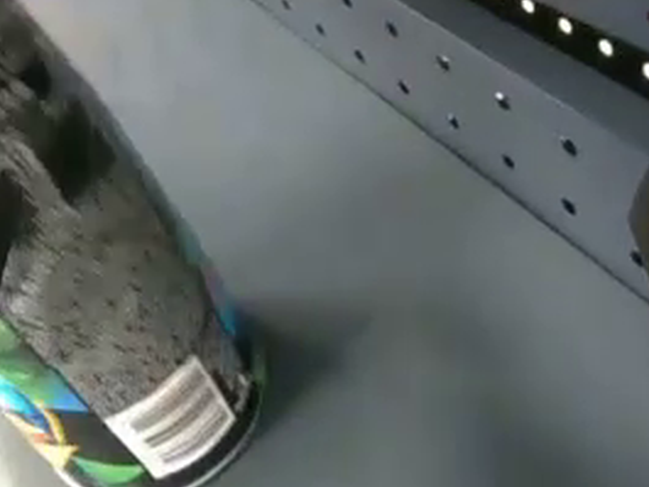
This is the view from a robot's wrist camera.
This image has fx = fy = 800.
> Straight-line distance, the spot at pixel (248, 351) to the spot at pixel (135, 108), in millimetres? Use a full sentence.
As the crow flies, the spot at pixel (248, 351) to the spot at pixel (135, 108) is 139 millimetres.
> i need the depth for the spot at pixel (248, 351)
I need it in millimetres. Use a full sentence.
The camera's distance to the spot at pixel (248, 351) comes out to 228 millimetres.
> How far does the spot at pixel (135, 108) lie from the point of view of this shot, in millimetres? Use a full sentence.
The picture puts the spot at pixel (135, 108) at a depth of 322 millimetres.
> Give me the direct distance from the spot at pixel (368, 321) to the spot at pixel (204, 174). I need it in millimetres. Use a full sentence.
The distance from the spot at pixel (368, 321) to the spot at pixel (204, 174) is 90 millimetres.
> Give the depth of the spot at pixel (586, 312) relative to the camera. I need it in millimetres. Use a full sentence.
The picture puts the spot at pixel (586, 312) at a depth of 230 millimetres.
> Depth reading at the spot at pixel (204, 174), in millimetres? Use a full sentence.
From where the picture was taken, the spot at pixel (204, 174) is about 292 millimetres away.
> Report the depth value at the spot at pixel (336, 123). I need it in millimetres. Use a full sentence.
Judging by eye, the spot at pixel (336, 123) is 293 millimetres from the camera.
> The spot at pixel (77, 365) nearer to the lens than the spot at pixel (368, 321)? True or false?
true
